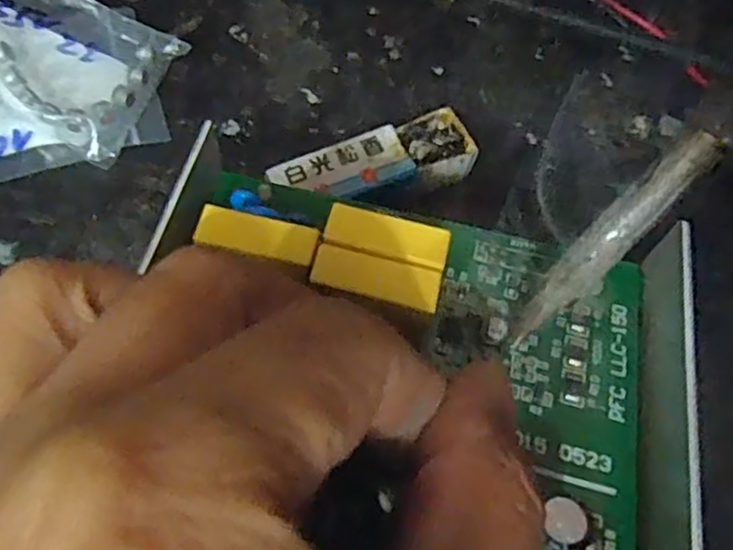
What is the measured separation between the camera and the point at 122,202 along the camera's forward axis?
228 mm

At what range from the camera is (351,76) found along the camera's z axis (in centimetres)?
25.9

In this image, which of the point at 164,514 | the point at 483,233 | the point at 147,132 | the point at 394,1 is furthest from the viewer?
the point at 394,1

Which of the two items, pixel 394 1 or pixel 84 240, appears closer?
pixel 84 240

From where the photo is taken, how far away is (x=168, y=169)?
0.237 metres

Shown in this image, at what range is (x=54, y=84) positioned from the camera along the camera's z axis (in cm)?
23.9

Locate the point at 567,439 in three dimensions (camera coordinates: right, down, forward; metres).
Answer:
(0.040, 0.033, 0.149)

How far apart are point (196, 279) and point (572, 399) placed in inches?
3.58

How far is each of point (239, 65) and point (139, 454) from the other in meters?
0.227

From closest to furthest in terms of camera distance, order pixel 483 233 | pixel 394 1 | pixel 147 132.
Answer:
pixel 483 233, pixel 147 132, pixel 394 1

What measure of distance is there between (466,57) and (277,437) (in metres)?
0.227

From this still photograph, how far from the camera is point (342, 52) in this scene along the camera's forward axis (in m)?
0.262

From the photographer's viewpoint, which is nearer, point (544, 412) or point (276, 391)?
point (276, 391)

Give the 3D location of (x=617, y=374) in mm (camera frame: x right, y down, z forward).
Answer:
(53, 21, 156)

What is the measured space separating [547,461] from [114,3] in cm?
24.0

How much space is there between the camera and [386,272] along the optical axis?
0.464ft

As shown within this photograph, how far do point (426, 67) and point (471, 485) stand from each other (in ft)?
0.646

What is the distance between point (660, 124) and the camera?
257mm

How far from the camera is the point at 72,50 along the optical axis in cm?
23.5

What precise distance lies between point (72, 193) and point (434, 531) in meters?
0.188

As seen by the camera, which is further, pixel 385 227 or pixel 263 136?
pixel 263 136

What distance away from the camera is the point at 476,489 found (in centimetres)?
9.9

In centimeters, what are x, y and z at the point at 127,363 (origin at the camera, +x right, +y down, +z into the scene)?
(-2.9, 1.1, 7.9)
